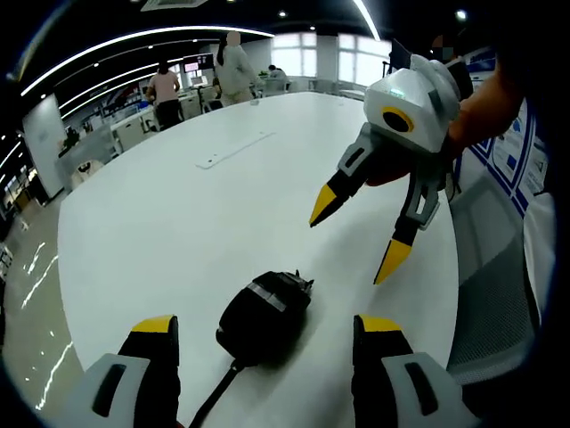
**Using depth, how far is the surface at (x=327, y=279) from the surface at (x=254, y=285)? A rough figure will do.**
121 mm

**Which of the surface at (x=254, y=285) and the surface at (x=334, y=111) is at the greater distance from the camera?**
the surface at (x=334, y=111)

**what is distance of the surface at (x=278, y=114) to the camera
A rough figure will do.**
778 mm

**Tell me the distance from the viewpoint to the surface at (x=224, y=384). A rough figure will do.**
138 mm

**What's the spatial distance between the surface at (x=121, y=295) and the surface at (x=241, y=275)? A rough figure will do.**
192 mm

